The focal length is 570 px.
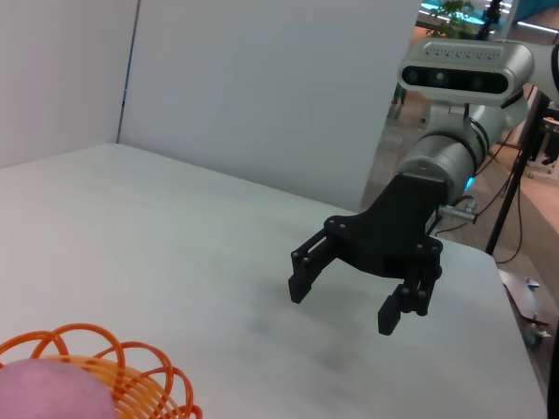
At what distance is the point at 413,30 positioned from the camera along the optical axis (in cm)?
72.8

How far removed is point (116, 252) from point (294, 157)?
0.360 meters

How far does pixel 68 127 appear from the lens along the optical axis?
70.5 centimetres

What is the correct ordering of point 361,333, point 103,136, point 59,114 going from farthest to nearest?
1. point 103,136
2. point 59,114
3. point 361,333

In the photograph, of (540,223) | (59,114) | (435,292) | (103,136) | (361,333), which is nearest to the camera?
(361,333)

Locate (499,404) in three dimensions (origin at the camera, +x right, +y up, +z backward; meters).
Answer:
(0.154, -0.137, -0.404)

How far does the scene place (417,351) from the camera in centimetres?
45.1

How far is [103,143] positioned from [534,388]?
2.003ft

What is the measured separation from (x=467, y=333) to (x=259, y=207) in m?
0.296

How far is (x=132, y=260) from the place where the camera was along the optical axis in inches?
19.15

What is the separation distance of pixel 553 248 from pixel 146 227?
9.544ft

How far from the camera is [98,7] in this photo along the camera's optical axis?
68.8 centimetres

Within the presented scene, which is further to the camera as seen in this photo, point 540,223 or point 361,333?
point 540,223

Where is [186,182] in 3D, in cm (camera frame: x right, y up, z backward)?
(-12.0, 3.5, -73.3)

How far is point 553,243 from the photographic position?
310.8cm

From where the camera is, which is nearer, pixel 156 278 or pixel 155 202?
pixel 156 278

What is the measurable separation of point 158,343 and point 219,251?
175mm

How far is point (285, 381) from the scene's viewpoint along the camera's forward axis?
0.371 meters

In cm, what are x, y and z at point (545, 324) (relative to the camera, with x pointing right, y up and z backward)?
(96.2, -41.8, -209.2)

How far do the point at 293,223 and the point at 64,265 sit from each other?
0.955 ft

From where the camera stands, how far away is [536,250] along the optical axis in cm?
292.7

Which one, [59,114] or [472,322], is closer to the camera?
[472,322]

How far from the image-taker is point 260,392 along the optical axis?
13.97 inches
